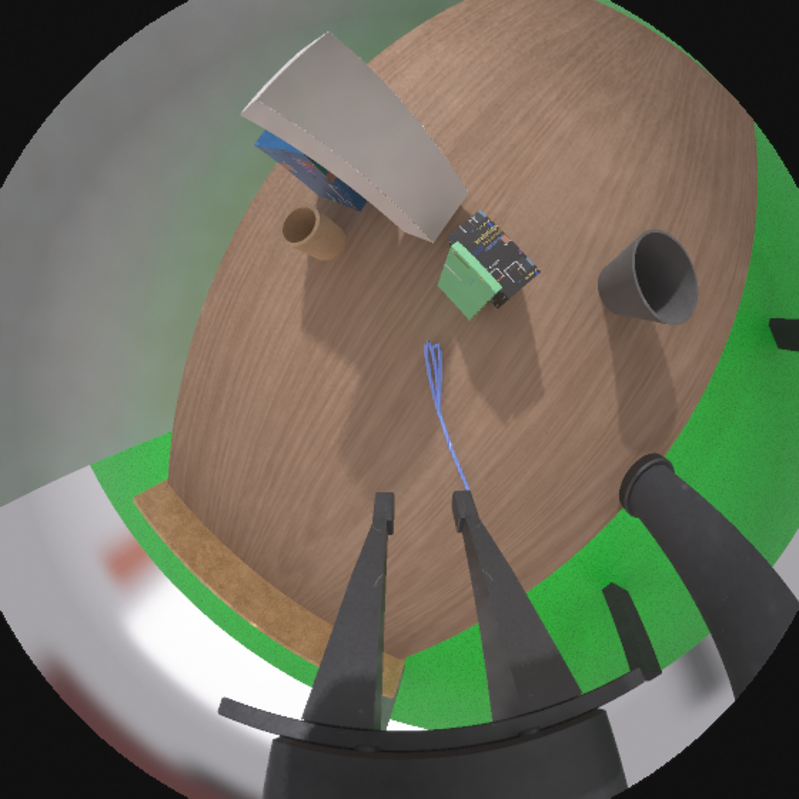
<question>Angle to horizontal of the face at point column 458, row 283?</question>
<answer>Approx. 73°.</answer>
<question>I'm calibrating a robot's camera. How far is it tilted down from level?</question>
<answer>Approx. 72°.</answer>
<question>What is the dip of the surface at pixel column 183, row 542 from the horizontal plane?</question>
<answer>Approx. 90°.</answer>
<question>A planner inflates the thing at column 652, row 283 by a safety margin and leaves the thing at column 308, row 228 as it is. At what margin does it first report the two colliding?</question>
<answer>Approx. 28.2 cm.</answer>
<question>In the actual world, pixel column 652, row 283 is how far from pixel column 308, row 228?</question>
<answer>Approx. 39.2 cm.</answer>
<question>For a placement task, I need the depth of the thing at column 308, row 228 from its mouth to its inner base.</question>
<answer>Approx. 6.3 cm.</answer>
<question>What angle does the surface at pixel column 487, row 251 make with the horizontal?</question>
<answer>Approx. 0°.</answer>
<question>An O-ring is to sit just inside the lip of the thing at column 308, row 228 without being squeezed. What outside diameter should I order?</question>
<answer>Approx. 4.0 cm.</answer>
